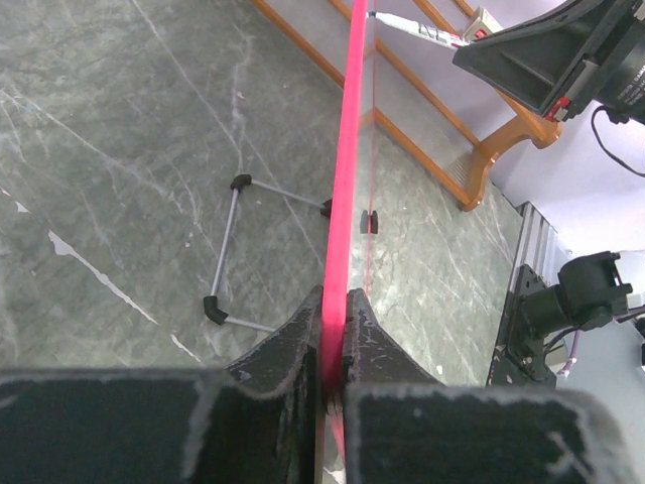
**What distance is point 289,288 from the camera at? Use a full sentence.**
The depth of point 289,288 is 421 millimeters.

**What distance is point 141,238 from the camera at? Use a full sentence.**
The depth of point 141,238 is 361 millimeters.

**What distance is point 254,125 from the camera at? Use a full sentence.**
The depth of point 254,125 is 487 millimeters.

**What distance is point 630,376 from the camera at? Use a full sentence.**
The depth of point 630,376 is 751 millimeters.

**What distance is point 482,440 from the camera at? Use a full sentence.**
The depth of point 482,440 is 31 millimeters.

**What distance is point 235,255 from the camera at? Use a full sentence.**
The depth of point 235,255 is 402 millimeters.

